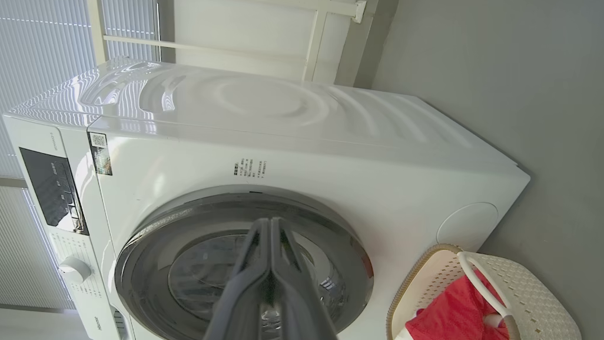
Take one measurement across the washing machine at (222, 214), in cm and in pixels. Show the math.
True size ≈ 78.7 cm
Edge pixels: (31, 194), (482, 241)
Size in the image = √((482 - 31)² + (241 - 194)²) = 453 px
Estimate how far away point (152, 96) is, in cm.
52.1
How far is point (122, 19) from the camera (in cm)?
115.4
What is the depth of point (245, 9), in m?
1.117
